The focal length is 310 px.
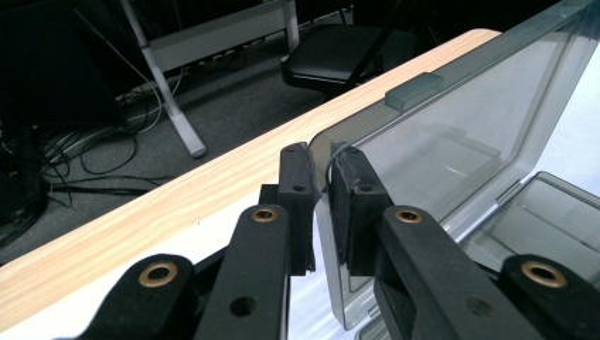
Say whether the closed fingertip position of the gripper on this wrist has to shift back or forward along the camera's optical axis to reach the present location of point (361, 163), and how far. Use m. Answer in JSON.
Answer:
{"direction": "back", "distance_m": 0.019}

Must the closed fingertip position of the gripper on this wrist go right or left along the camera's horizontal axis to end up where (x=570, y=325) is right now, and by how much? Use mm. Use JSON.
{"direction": "right", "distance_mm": 33}

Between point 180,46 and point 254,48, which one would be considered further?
point 254,48

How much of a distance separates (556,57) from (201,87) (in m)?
1.805

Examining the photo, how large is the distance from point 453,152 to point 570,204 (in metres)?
0.136

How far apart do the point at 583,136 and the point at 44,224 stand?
1.533 meters

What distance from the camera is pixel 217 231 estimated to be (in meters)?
0.279

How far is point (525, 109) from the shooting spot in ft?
0.612

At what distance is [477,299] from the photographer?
0.050m

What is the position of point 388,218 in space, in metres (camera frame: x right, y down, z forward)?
(0.020, 0.011, 0.071)

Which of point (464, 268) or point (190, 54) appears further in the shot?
point (190, 54)

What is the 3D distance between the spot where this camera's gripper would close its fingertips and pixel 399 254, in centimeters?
5.2

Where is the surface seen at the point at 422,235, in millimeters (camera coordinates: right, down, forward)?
(26, 14, 66)

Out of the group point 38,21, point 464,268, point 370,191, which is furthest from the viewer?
point 38,21

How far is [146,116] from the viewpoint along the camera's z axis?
1.597 metres

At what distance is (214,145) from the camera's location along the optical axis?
55.01 inches

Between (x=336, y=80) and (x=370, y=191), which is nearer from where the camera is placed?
(x=370, y=191)

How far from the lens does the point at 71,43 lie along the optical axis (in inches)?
42.75

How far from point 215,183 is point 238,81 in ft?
5.083

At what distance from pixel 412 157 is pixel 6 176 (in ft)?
4.654

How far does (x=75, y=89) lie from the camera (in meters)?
1.237

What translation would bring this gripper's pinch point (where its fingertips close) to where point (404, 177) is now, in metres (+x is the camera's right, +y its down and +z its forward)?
(0.039, 0.002, 0.032)

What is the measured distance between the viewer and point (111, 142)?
4.814 feet

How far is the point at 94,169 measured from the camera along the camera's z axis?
1343mm

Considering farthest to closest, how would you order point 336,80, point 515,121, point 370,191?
point 336,80
point 515,121
point 370,191

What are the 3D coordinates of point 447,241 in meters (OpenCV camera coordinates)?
(0.031, 0.015, 0.064)

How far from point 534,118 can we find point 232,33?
1519 mm
